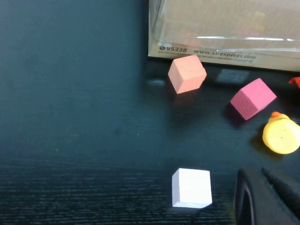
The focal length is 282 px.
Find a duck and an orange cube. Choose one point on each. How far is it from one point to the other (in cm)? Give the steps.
Duck: at (281, 135), depth ≈ 35.9 cm
Orange cube: at (186, 73), depth ≈ 37.5 cm
Gap in the image plane ≈ 14.2 cm
Depth gap = 37.5 − 35.9 = 1.6 cm
Straight-line distance = √(gap in the image plane² + depth gap²) = √(14.2² + 1.6²) = 14.3 cm
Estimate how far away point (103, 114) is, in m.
0.367
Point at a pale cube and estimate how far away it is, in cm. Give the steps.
Position in the image: (191, 187)
Opposite edges: (171, 188), (211, 188)
Apparent size = 211 − 171 = 40 px
Actual size ≈ 4.5 cm
Depth = focal length × actual size / apparent size = 282 × 4.5 / 40 = 31.7 cm
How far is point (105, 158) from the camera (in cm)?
33.9
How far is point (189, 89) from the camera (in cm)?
40.2
